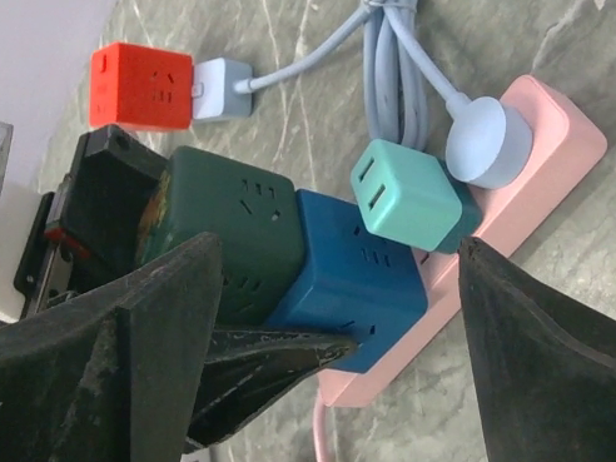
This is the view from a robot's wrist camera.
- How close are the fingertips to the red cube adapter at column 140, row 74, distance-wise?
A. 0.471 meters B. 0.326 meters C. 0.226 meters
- B
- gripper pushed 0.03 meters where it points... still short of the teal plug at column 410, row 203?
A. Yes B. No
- A
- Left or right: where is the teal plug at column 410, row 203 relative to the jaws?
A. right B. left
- A
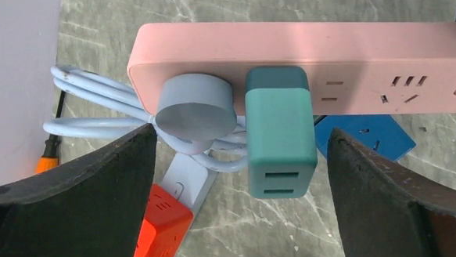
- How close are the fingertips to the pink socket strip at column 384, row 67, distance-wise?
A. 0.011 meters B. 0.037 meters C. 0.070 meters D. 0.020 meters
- C
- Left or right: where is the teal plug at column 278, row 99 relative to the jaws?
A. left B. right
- B
